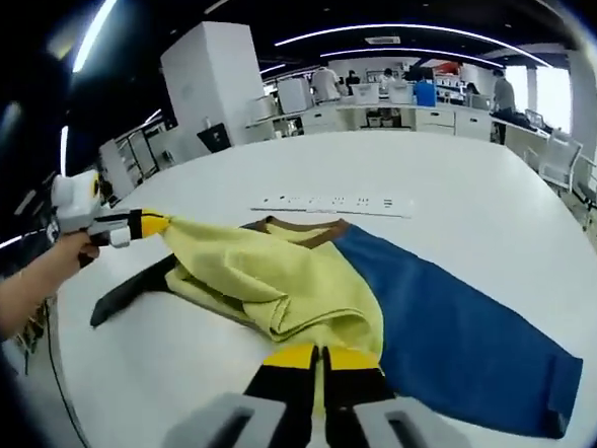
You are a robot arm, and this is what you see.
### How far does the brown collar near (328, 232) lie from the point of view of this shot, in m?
0.29m.

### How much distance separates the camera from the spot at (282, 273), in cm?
20cm.

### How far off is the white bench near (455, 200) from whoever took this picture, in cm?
30cm.

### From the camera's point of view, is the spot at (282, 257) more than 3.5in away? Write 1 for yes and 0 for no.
1

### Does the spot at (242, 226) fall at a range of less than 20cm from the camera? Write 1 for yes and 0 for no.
0

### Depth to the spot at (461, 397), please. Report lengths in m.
0.09m.

